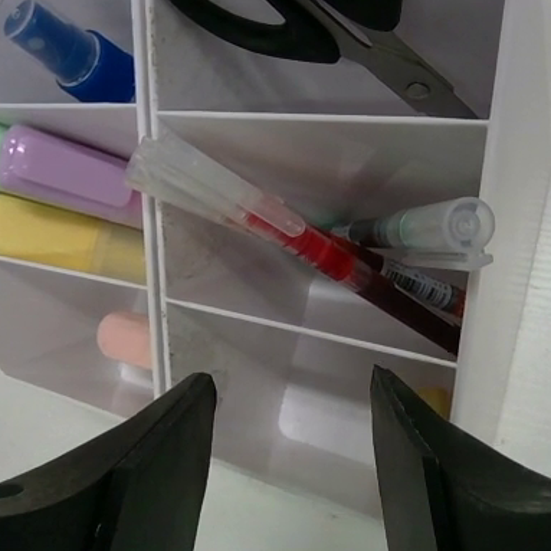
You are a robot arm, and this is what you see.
How far must the end effector move forward until its tips are level with the pink marker near column 45, row 169?
8.1 centimetres
In which direction and by how much should the end effector translate sideways to align with the pink marker near column 45, row 169?
left by 8.6 centimetres
